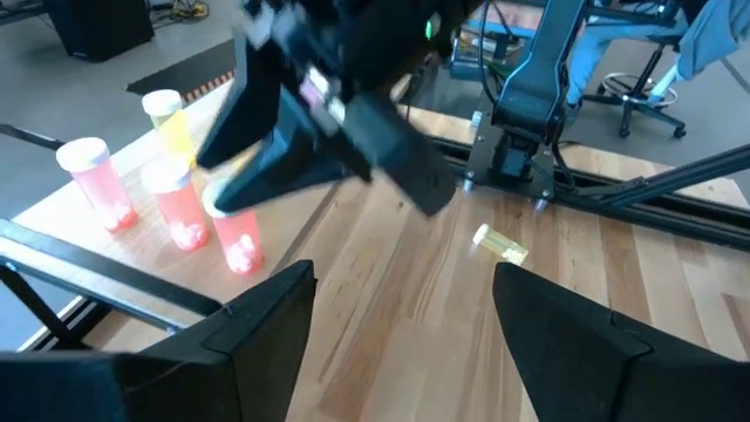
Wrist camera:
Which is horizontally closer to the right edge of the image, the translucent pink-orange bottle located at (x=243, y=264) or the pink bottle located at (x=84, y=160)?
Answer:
the translucent pink-orange bottle
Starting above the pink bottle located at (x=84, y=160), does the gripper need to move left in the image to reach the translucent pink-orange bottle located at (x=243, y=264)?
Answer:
no
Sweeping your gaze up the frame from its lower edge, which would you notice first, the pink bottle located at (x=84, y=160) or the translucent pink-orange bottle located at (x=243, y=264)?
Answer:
the translucent pink-orange bottle
